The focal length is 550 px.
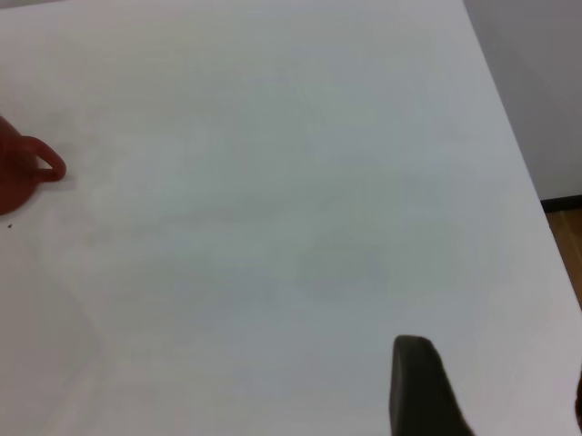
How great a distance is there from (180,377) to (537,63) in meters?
0.659

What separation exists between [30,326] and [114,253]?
0.085 meters

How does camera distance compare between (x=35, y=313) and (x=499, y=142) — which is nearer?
(x=35, y=313)

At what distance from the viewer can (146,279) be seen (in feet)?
1.513

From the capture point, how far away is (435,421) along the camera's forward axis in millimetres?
87

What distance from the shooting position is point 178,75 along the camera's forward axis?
0.566m

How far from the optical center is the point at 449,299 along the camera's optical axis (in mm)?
444

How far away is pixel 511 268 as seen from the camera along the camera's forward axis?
45.5 centimetres

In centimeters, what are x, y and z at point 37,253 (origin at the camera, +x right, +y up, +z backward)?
(-21.2, -2.7, -47.6)

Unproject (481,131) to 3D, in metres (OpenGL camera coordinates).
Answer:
(0.183, 0.086, -0.521)

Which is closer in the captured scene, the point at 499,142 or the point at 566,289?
the point at 566,289

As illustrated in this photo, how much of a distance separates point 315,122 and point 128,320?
0.249 m

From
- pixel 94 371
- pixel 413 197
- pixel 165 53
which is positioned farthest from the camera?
pixel 165 53

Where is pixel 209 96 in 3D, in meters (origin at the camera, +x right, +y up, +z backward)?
(-0.076, 0.126, -0.552)

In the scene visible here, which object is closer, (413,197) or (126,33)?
(413,197)

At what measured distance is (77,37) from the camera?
596 millimetres

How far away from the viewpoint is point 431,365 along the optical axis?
0.109 m

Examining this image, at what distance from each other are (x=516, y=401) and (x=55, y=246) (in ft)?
1.276

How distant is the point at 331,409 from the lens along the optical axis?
407 mm

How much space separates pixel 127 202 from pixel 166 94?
0.126 metres

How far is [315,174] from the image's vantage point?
0.504 meters

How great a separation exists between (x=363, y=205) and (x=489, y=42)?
0.390 meters

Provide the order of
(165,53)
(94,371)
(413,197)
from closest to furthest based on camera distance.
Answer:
(94,371)
(413,197)
(165,53)
